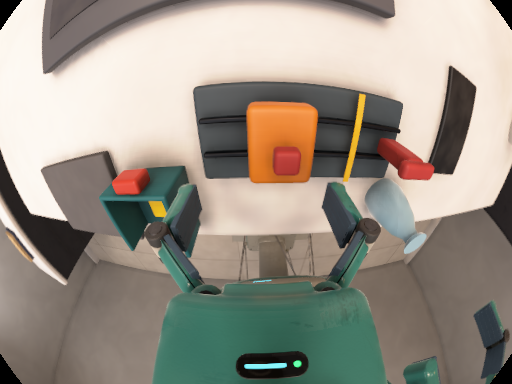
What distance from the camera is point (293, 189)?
0.672 feet

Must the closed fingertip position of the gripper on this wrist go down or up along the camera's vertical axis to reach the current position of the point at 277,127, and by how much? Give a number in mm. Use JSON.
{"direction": "up", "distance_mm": 45}

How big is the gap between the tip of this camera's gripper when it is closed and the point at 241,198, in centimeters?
7.9

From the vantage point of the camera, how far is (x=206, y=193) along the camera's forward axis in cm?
20.8

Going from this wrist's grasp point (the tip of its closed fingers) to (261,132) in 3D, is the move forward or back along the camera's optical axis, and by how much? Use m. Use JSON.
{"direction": "back", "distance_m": 0.021}

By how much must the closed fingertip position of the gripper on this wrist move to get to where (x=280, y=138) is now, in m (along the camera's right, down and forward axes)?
(0.012, -0.038, -0.019)

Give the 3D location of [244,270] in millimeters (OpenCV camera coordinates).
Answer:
(-114, 780, 1697)

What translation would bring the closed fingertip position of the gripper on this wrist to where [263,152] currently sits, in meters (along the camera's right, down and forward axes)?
(0.000, -0.030, -0.013)

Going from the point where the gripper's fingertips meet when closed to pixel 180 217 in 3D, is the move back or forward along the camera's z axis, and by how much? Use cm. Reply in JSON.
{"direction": "back", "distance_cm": 3.5}

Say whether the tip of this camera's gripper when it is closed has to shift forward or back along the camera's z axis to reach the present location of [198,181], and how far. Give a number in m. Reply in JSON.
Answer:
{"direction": "forward", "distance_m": 0.062}

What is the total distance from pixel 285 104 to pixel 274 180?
0.056 m

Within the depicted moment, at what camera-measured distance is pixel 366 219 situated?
0.306ft

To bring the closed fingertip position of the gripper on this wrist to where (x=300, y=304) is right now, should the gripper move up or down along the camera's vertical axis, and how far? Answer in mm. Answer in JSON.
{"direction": "down", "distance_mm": 32}

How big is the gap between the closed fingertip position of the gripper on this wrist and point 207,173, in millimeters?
66

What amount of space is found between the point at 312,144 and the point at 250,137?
43mm

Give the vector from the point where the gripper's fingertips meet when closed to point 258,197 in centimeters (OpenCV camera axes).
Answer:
(-0.2, 0.4, 7.5)

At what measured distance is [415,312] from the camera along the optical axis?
1.168 m

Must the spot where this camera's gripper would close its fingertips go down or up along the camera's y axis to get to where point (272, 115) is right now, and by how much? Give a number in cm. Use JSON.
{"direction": "up", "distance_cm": 5.1}

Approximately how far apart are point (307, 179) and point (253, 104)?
0.225ft

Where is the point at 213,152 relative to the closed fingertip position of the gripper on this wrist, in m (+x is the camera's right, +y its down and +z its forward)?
(-0.042, -0.037, 0.017)
